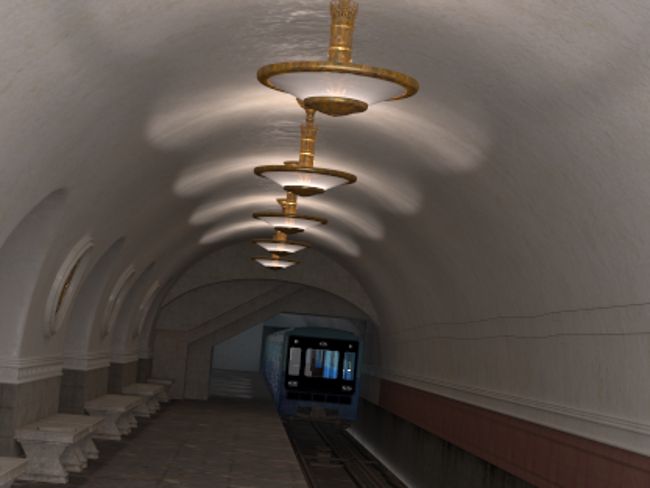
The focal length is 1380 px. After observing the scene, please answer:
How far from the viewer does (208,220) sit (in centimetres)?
2435

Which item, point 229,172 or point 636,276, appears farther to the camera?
point 229,172

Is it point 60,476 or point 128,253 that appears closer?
point 60,476

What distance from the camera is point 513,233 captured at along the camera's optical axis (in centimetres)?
1452

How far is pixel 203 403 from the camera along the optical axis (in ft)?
109

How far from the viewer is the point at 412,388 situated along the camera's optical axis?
27032mm

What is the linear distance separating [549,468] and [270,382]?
36809 mm

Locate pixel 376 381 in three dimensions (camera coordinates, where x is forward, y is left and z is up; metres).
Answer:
(34.49, -1.28, -3.43)

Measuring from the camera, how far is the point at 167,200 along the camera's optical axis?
18682 mm

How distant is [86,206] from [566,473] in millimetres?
5566

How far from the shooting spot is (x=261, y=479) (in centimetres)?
1611

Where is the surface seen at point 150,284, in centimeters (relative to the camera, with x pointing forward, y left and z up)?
(2665, 338, -79)

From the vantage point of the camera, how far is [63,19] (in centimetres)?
815

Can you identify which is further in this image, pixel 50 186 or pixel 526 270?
pixel 526 270

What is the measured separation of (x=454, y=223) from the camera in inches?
671

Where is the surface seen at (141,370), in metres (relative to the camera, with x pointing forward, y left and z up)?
(31.74, 4.26, -2.92)

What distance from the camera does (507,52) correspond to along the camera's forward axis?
9.74 meters

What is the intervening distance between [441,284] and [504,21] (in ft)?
39.6

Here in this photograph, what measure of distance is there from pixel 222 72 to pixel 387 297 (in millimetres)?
17398

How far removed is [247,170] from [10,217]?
26.1ft

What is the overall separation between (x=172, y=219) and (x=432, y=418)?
6.06 m

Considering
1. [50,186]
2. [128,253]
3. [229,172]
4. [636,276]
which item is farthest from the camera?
[128,253]

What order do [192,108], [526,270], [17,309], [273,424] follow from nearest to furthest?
[192,108] < [17,309] < [526,270] < [273,424]
